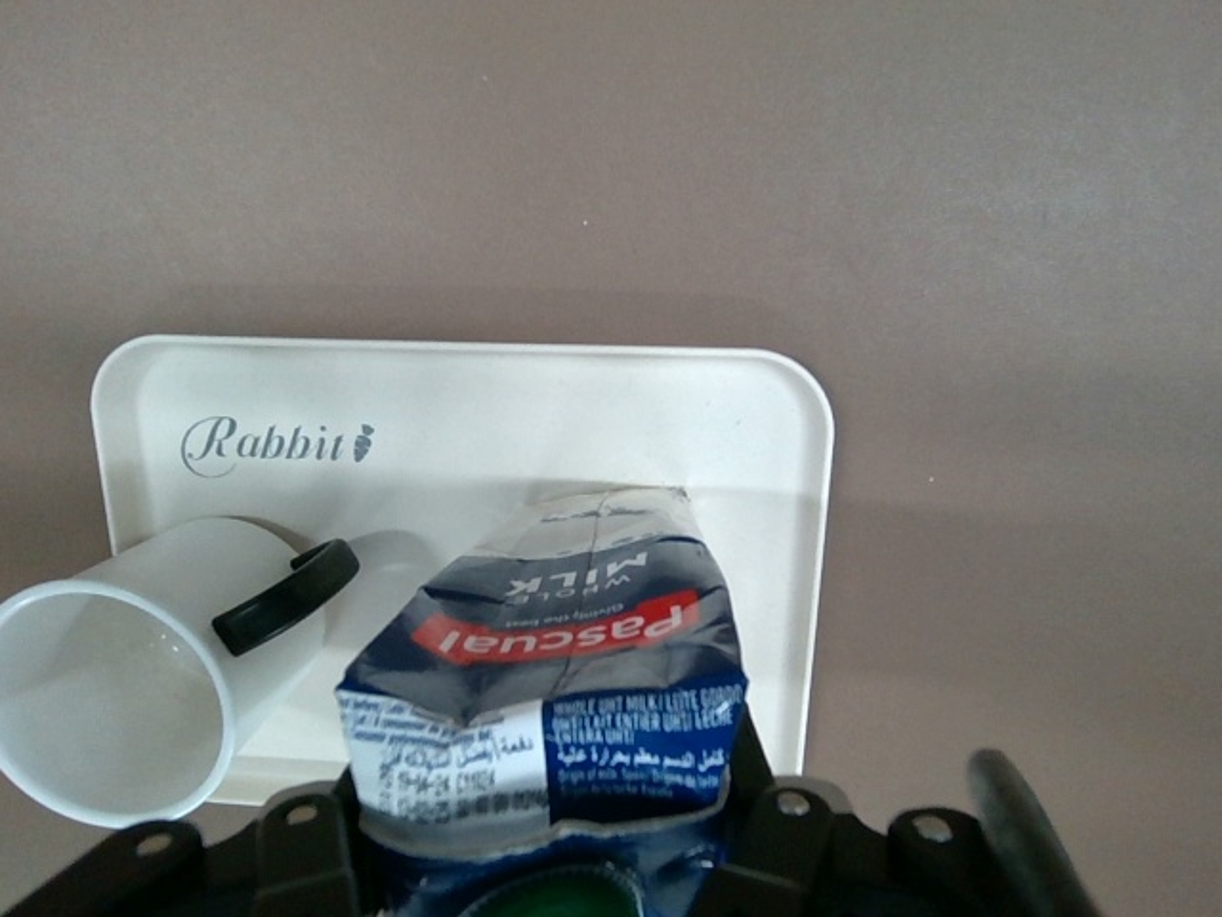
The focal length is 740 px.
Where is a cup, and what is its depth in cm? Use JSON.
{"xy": [138, 682], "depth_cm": 30.7}
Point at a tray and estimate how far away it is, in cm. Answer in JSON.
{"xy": [396, 447], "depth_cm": 31.3}
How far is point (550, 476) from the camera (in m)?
0.311
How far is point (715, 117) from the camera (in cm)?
27.7
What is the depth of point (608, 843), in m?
0.103
